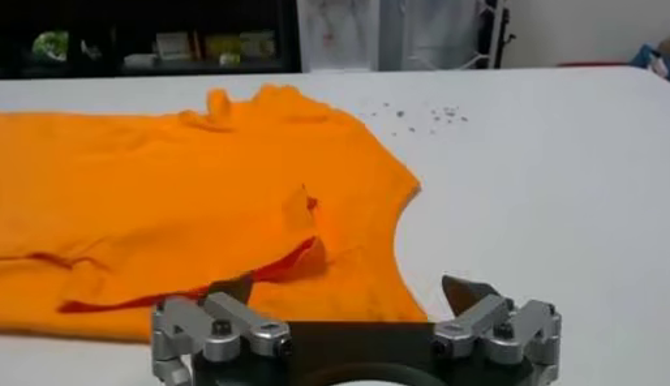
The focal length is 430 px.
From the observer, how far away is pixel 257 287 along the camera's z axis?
268mm

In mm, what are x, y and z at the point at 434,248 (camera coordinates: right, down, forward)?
(68, 38, 297)

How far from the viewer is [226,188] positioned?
364 millimetres

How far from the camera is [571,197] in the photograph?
33.9cm

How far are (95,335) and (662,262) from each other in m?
0.35

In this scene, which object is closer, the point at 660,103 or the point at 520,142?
the point at 520,142

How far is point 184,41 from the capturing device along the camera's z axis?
73.08 inches

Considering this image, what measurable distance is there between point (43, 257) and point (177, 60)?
5.741ft

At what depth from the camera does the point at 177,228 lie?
12.60 inches

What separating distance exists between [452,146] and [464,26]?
169.6cm

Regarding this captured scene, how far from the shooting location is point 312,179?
1.215ft

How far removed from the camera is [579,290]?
0.860ft

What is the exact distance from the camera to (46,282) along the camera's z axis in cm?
27.7

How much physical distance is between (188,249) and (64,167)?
7.67 inches

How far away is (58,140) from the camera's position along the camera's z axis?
45.1cm

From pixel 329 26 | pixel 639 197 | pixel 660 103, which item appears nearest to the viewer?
pixel 639 197

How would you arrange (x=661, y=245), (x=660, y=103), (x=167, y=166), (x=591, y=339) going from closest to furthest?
(x=591, y=339), (x=661, y=245), (x=167, y=166), (x=660, y=103)

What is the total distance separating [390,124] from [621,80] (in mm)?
319

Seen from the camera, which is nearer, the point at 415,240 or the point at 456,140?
the point at 415,240

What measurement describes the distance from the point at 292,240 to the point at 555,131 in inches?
11.86

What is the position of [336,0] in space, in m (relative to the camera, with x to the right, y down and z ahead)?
(0.006, -0.687, 1.514)

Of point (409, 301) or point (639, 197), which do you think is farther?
point (639, 197)

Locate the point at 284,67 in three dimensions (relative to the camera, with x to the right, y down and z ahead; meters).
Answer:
(-0.204, -0.510, 1.722)
